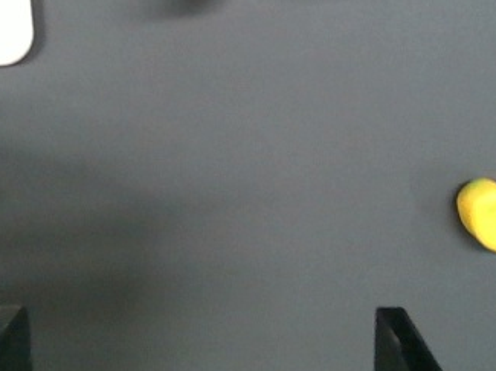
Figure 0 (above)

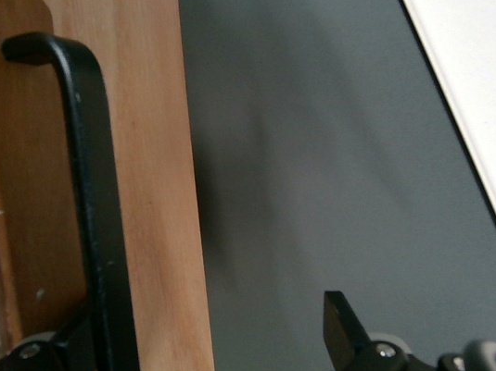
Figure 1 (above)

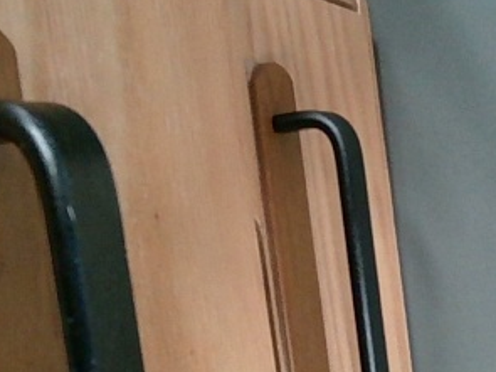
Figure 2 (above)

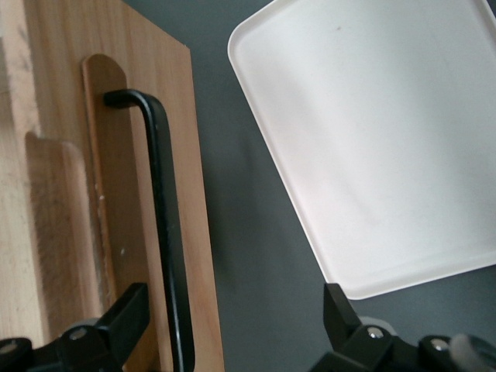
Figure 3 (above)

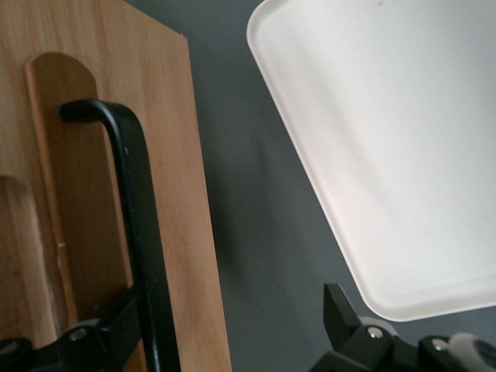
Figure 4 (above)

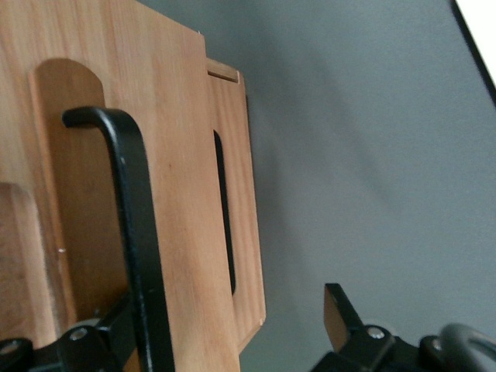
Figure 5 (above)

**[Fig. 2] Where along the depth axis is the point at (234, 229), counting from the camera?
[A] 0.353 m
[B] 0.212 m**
B

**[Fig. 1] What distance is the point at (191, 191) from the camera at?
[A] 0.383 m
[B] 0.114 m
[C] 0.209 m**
C

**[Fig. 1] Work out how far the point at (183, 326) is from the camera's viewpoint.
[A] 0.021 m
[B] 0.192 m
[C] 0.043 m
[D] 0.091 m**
B

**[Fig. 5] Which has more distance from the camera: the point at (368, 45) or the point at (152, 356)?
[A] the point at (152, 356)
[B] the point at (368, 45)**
B

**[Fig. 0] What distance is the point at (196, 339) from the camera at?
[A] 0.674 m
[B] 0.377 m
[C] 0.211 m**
A

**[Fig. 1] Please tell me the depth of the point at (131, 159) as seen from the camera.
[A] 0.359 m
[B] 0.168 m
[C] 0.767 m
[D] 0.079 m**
B

